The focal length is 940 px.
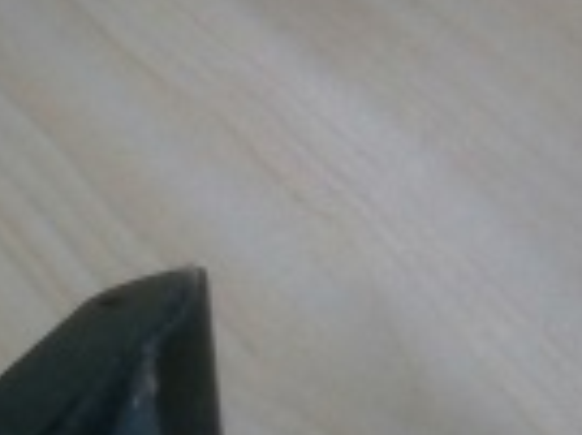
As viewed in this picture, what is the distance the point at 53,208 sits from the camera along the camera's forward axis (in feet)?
0.534

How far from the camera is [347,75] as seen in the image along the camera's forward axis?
16.2cm

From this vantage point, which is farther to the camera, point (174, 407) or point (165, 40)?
point (165, 40)

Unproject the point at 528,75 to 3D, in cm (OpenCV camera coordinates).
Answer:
(4.0, -2.4, 15.5)

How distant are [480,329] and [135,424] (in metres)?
0.065

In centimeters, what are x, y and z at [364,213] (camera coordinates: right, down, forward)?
(1.2, -0.1, 14.8)

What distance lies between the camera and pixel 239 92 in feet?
0.544

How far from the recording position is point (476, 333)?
0.133m

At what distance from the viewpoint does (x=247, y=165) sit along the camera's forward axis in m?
0.158

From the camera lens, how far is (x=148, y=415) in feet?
0.276

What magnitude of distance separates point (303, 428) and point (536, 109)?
0.208 ft

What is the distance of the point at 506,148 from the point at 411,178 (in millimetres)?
16

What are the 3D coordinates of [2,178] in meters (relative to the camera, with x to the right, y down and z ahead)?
(-0.046, -0.006, 0.168)

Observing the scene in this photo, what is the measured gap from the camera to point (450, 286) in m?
0.138

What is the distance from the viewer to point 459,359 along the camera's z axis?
132 mm

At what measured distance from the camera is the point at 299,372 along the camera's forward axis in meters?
0.137

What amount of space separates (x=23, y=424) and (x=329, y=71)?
104 mm

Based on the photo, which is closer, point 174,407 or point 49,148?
point 174,407

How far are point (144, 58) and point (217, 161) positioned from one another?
28 millimetres

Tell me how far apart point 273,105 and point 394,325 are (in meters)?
0.046
